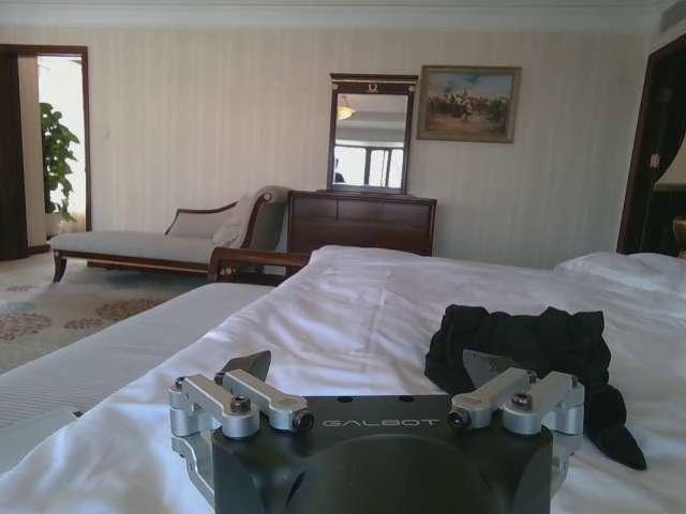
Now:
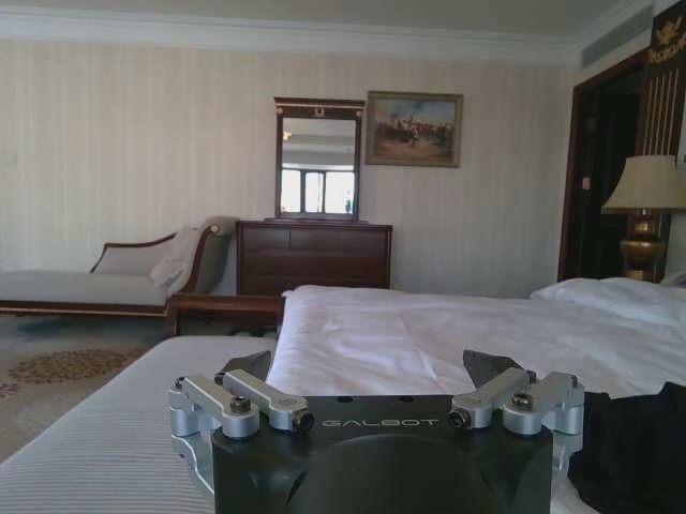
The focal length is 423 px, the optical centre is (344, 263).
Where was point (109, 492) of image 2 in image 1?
[130, 368]
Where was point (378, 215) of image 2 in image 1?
[427, 189]
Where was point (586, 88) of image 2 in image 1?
[663, 55]
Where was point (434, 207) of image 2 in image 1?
[485, 183]
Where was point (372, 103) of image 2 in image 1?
[425, 77]
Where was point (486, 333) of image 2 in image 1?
[463, 285]
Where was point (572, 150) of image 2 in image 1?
[641, 124]
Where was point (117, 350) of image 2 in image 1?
hidden
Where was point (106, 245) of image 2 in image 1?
[178, 211]
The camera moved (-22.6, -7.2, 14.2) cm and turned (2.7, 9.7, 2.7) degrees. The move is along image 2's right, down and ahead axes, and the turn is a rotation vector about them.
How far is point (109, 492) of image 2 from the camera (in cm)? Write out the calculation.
In image 1: (130, 368)
Lens distortion: small
Corrected for the turn = (130, 368) rotated by (-2.7, -9.7, -2.7) degrees = (33, 415)
Disparity in y = 415 − 492 = -77 px
Pixels from centre = 415 − 263 = 152 px
Depth = (focal length × move down − pixels from centre × move ahead) ÷ disparity = (423 × (-7.2) − 152 × 14.2) ÷ (-77) = (-3045.6 − 2158.4) ÷ (-77) = -5204 ÷ (-77) = 67.6 cm
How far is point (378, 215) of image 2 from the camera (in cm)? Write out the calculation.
In image 1: (427, 189)
Lens distortion: small
Corrected for the turn = (427, 189) rotated by (-2.7, -9.7, -2.7) degrees = (351, 208)
Disparity in x = 351 − 378 = -27 px
Pixels from centre = 351 − 344 = 7 px
Depth = (focal length × move right − pixels from centre × move ahead) ÷ disparity = (423 × (-22.6) − 7 × 14.2) ÷ (-27) = (-9559.8 − 99.4) ÷ (-27) = -9659.2 ÷ (-27) = 357.7 cm
